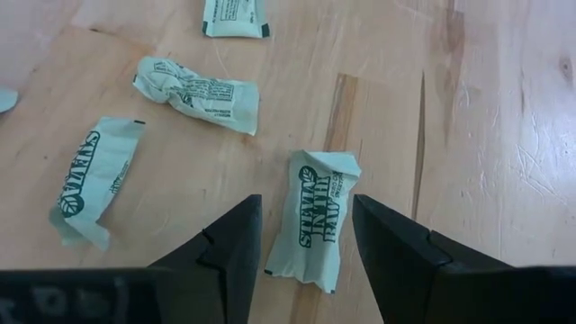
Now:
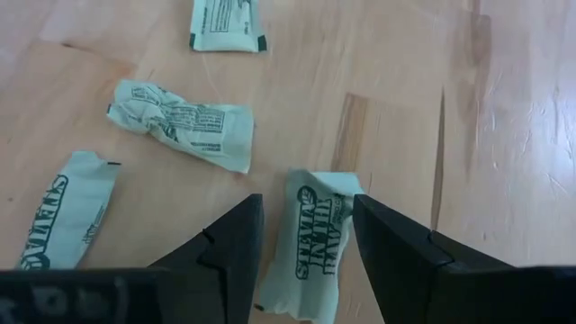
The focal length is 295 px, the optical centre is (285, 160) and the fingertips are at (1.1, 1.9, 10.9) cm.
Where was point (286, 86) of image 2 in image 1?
[286, 67]
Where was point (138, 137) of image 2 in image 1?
[158, 105]
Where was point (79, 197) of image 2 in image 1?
[108, 151]
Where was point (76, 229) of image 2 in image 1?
[105, 179]
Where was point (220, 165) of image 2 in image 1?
[231, 127]
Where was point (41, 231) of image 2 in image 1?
[77, 177]
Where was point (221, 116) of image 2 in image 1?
[231, 88]
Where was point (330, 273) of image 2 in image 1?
[331, 240]
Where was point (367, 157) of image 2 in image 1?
[358, 126]
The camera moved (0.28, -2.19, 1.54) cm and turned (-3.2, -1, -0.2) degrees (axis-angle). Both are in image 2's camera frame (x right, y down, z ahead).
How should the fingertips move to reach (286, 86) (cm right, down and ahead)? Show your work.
In image 1: (286, 67)
Lens distortion: small
Without the rotation = (286, 67) rotated by (3.2, 1, 0.2) degrees = (292, 49)
Shift in y = 49 - 86 = -37 px
Pixels from centre = 49 - 160 = -111 px
Depth = (focal length * move down - pixels from centre * move ahead) / shift = (295 * (-2.19) - (-111) * 1.54) / (-37) = (-646.05 - (-170.94)) / (-37) = -475.11 / (-37) = 12.8 cm
Right of the camera = (x - centre x) * depth / focal length = (286 - 285) * 12.8 / 295 = 0.0 cm
Down from the camera = (y - centre y) * depth / focal length = (86 - 160) * 12.8 / 295 = -3.2 cm
Offset = (right, down, depth) - fingertips = (0.0, -3.2, 12.8) - (1.1, 1.9, 10.9) = (-1.1, -5.1, 1.9) cm
Would the fingertips close on that exact spot? no
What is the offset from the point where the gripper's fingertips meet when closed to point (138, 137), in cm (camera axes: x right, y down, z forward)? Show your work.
In image 1: (158, 105)
Lens distortion: small
Without the rotation = (158, 105) rotated by (3.2, 1, 0.2) degrees = (163, 88)
Shift in y = 88 - 137 = -49 px
Pixels from centre = 88 - 160 = -72 px
Depth = (focal length * move down - pixels from centre * move ahead) / shift = (295 * (-2.19) - (-72) * 1.54) / (-49) = (-646.05 - (-110.88)) / (-49) = -535.17 / (-49) = 10.9 cm
Right of the camera = (x - centre x) * depth / focal length = (138 - 285) * 10.9 / 295 = -5.4 cm
Down from the camera = (y - centre y) * depth / focal length = (137 - 160) * 10.9 / 295 = -0.8 cm
Offset = (right, down, depth) - fingertips = (-5.4, -0.8, 10.9) - (1.1, 1.9, 10.9) = (-6.5, -2.7, 0.0) cm
Would the fingertips close on that exact spot? no
